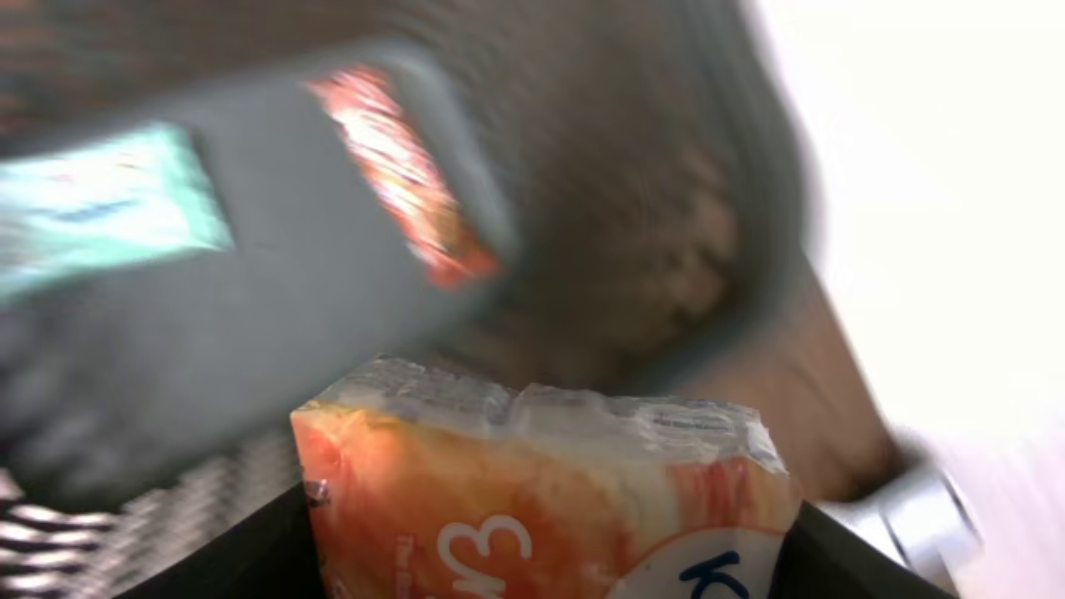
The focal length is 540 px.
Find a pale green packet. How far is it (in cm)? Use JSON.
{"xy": [108, 207], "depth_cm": 33.1}
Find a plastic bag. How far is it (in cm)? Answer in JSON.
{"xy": [553, 493], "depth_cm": 6.2}
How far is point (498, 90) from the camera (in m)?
0.467
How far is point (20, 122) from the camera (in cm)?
31.3
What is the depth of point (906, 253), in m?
0.530
